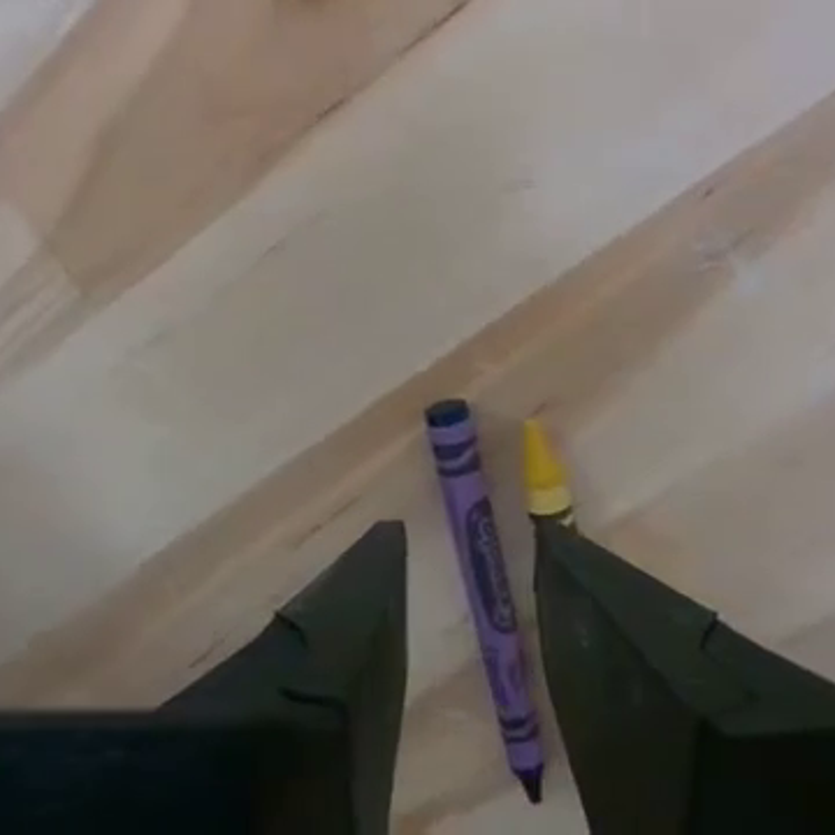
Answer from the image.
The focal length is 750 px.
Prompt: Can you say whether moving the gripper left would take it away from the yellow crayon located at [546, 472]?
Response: Yes.

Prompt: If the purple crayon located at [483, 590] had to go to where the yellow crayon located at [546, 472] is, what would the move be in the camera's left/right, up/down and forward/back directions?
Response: Right by 1.1 cm; up by 2.2 cm; back by 0.2 cm.

